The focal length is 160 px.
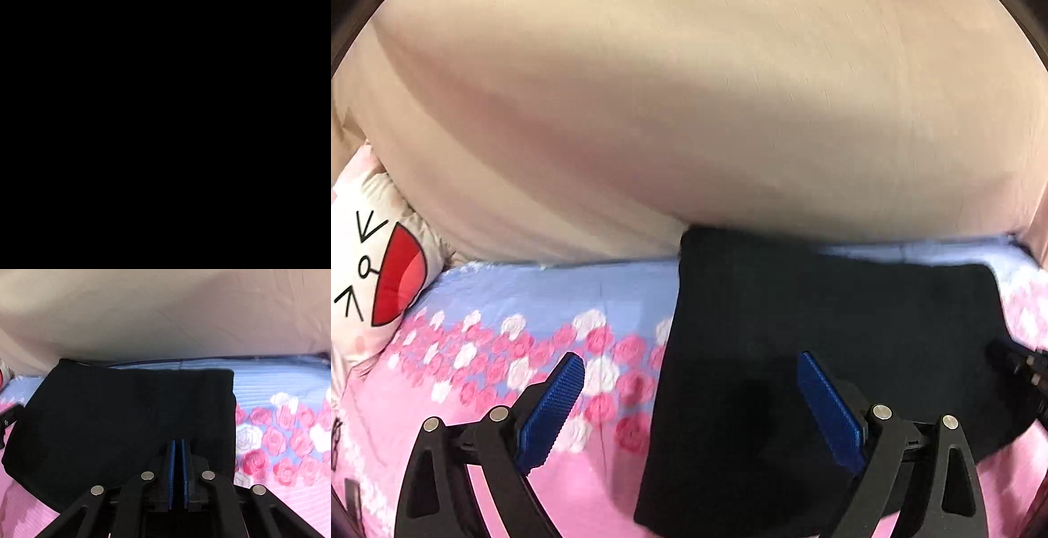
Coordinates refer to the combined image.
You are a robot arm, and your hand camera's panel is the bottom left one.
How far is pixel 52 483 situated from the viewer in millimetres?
123

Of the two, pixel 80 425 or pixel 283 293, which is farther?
pixel 80 425

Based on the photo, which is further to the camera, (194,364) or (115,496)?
(194,364)

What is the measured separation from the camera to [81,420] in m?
0.167

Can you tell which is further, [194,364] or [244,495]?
[194,364]

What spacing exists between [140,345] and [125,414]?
9.1 centimetres

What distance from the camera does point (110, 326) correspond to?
0.550 feet

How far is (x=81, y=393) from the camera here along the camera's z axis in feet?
0.632

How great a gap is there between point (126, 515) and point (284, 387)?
0.783 ft

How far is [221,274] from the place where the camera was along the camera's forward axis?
103 mm

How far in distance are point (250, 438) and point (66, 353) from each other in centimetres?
29.7

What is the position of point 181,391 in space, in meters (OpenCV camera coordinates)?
(0.016, -0.012, 0.164)

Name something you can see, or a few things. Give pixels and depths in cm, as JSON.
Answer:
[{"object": "pants", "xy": [126, 414], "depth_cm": 16.3}]

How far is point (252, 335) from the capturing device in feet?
0.537

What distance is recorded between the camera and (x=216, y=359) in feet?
0.808

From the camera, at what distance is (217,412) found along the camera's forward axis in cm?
14.0

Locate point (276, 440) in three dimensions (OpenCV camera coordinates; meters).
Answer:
(0.121, 0.041, 0.147)

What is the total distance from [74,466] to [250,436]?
0.608ft
